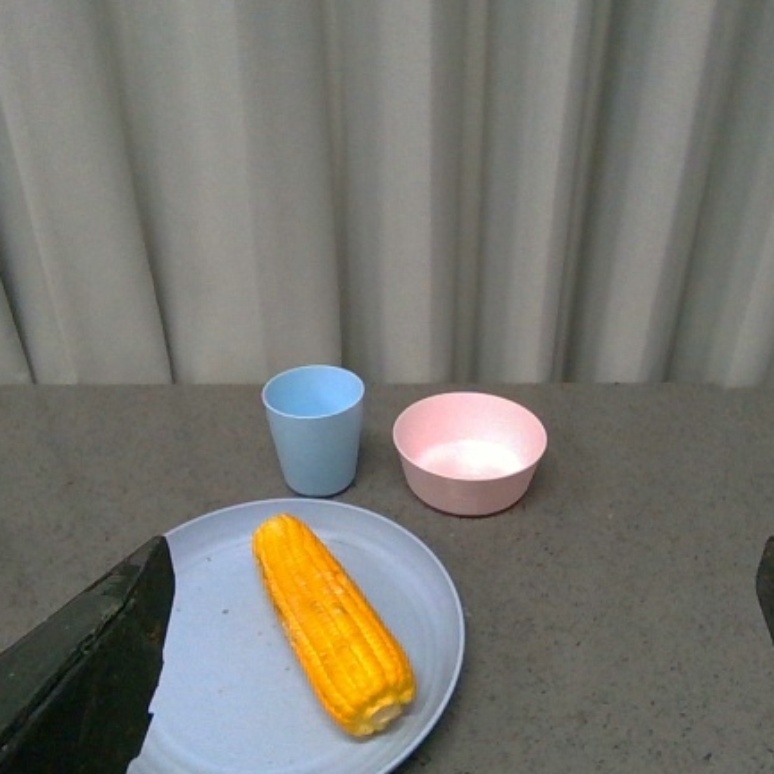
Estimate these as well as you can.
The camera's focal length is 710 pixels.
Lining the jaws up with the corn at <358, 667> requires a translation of 2.6 cm to the left and 23.4 cm down.
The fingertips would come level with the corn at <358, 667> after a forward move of 17.0 cm.
